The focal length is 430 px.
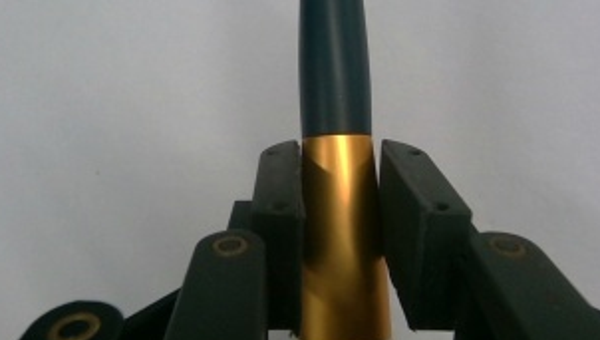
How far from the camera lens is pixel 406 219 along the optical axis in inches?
3.19

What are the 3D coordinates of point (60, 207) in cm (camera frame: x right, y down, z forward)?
(-10.6, 1.7, 19.0)

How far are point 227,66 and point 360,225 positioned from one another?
128 mm

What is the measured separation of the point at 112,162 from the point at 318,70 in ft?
0.444

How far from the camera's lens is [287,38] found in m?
0.195

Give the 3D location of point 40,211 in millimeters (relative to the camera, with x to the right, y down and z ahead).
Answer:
(-115, 19, 191)

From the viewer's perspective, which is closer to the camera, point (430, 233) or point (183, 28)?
point (430, 233)

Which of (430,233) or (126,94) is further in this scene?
(126,94)

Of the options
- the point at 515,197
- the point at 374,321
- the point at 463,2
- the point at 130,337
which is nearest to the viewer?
the point at 130,337

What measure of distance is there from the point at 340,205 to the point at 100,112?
0.152m

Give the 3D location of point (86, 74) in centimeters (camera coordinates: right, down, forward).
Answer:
(-10.2, -4.6, 20.5)

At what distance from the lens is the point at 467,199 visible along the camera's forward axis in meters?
0.167

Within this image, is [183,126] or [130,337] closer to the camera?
[130,337]

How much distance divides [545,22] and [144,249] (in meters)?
0.194

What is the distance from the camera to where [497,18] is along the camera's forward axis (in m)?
0.183

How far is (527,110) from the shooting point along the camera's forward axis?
6.78 inches

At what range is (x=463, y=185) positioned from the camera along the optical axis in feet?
0.553

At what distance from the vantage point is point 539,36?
17.9 cm

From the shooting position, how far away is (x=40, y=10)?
0.218 m

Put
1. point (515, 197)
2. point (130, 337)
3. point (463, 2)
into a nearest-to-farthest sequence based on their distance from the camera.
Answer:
1. point (130, 337)
2. point (515, 197)
3. point (463, 2)

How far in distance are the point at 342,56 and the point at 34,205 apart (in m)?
0.168

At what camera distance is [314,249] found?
0.091 metres

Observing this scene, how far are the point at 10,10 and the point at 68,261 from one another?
13.7 cm
